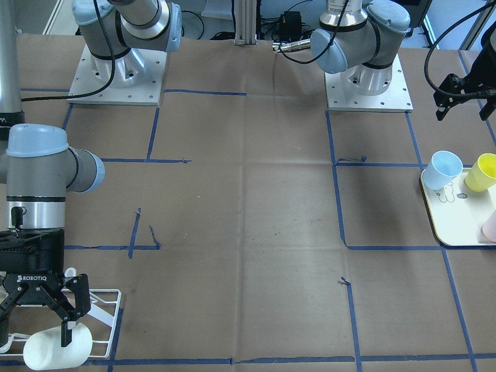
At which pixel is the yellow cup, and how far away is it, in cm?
(489, 168), 94.5 cm
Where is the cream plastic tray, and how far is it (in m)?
(458, 213), 0.922 m
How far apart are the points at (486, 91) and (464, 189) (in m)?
0.36
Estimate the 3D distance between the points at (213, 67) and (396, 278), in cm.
81.0
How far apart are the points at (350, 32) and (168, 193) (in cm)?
58.6
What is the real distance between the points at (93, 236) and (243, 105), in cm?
53.5
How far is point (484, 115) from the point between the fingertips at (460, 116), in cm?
4.5
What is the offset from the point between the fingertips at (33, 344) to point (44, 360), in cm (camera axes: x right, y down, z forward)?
-1.0, 4.3, 4.2
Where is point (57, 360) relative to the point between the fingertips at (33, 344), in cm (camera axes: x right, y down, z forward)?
0.5, 4.7, 5.3
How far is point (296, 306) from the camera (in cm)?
79.6
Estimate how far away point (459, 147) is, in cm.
103.2
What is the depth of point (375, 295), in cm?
81.6
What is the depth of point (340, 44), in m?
0.89
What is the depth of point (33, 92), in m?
1.05
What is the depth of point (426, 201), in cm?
93.7
